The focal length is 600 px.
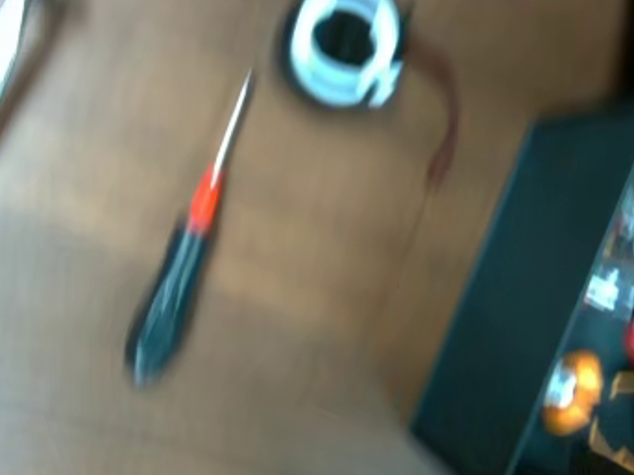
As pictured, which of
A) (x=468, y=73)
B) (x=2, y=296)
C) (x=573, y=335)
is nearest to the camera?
(x=2, y=296)

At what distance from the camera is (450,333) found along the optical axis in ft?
1.044

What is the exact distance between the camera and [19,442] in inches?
10.52

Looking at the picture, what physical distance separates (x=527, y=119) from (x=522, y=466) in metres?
0.188

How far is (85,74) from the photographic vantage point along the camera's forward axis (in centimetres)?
26.5

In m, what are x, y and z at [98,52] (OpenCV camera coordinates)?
(-0.098, -0.082, 0.266)

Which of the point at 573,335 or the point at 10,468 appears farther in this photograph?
the point at 573,335

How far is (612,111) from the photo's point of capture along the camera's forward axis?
0.876 feet

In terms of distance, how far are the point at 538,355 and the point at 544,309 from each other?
0.067 ft

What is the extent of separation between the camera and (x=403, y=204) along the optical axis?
0.308 metres

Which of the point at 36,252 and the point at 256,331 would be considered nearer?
the point at 36,252

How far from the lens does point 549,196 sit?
28.6 centimetres

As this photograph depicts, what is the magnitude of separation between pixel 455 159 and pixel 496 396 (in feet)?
0.393

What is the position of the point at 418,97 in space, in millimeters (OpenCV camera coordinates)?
(50, -70, 306)

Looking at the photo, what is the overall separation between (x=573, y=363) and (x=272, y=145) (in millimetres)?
196

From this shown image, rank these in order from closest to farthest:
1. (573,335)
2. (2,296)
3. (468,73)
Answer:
1. (2,296)
2. (468,73)
3. (573,335)

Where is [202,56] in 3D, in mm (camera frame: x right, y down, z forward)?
(-53, -83, 278)

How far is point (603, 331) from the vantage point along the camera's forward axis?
0.339 metres

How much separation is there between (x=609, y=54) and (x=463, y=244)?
129 millimetres

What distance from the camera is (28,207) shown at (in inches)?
10.32

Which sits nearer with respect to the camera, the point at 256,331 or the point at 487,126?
the point at 256,331

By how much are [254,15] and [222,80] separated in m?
0.034

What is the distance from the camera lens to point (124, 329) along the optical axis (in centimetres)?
27.6
